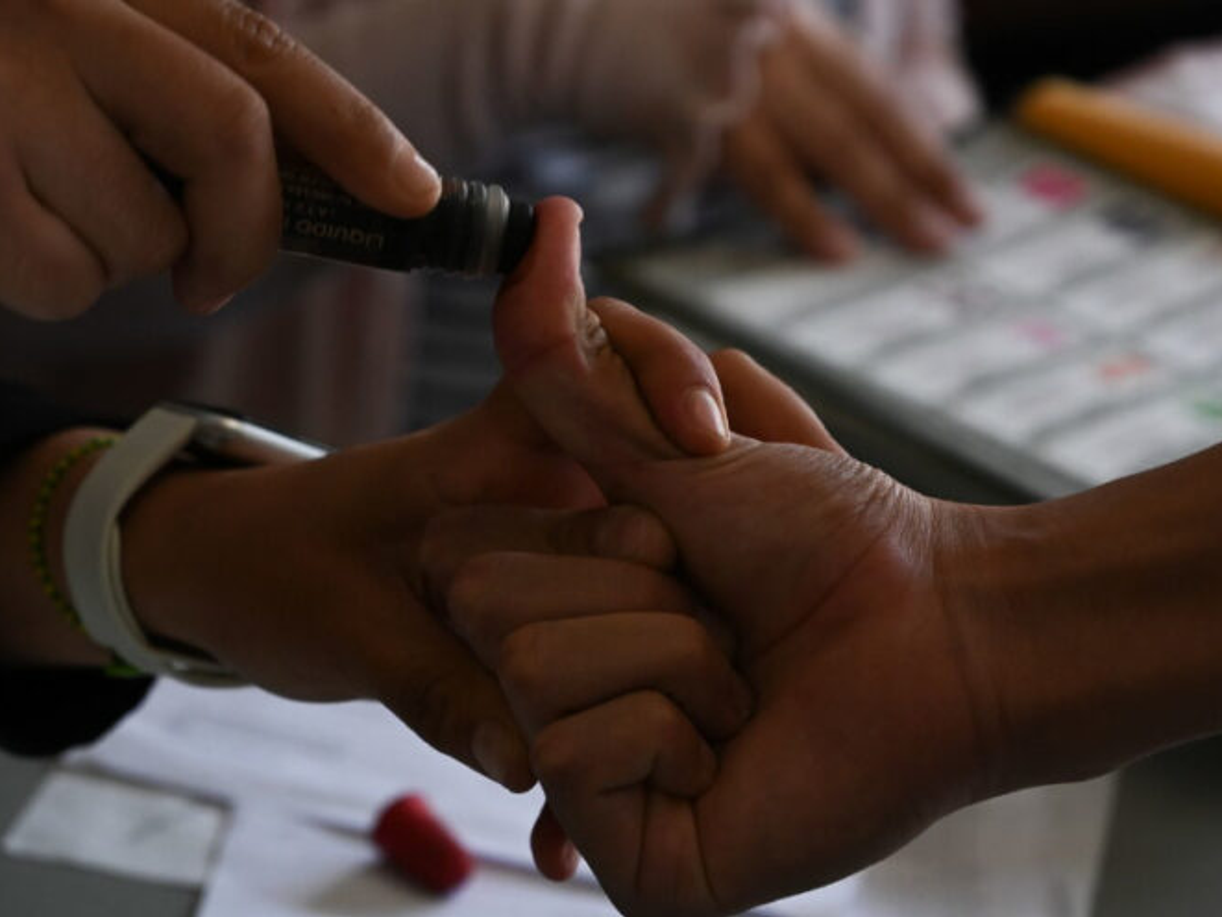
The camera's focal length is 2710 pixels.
In this image, is the ink bottle near (407, 241) narrower than 1 cm?
[A] Yes
[B] No
Answer:
B
